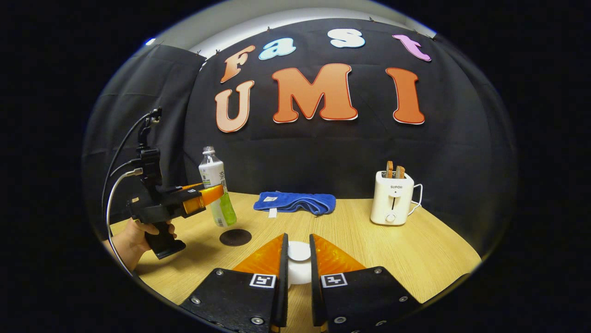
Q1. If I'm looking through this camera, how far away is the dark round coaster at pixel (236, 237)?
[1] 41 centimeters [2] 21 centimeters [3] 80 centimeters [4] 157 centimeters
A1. 1

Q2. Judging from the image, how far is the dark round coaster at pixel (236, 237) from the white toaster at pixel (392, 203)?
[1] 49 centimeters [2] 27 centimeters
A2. 1

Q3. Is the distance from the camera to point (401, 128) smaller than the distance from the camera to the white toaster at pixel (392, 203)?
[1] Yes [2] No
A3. 2

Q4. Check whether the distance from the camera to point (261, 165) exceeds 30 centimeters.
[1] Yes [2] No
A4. 1

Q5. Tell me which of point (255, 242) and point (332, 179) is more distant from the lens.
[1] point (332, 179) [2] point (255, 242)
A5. 1

